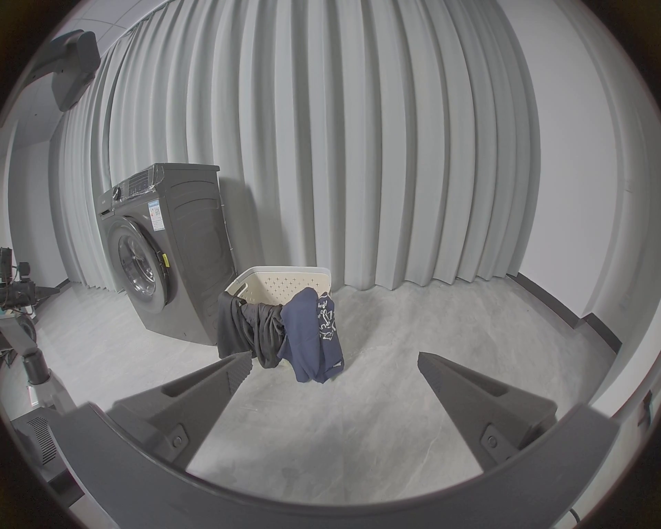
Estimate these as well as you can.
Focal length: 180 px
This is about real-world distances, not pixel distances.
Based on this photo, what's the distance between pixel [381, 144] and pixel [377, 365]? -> 111.4 cm
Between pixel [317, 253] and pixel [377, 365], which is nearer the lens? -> Pixel [377, 365]
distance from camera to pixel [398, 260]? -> 109.2 cm
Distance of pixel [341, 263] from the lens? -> 114.6 cm
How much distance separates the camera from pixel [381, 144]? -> 87.0 cm
